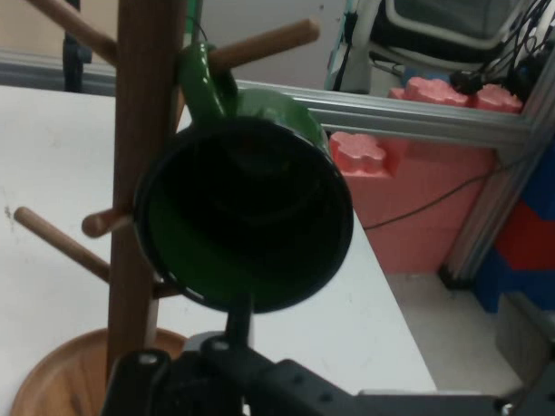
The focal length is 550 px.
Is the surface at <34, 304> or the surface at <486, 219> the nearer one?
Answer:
The surface at <34, 304> is nearer.
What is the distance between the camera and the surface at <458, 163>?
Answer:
126.5 centimetres, roughly.
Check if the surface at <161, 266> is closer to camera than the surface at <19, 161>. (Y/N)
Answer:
Y
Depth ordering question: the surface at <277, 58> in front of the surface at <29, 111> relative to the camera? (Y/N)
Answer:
N
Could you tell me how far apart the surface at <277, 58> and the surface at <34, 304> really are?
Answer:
Somewhere around 86.1 centimetres.
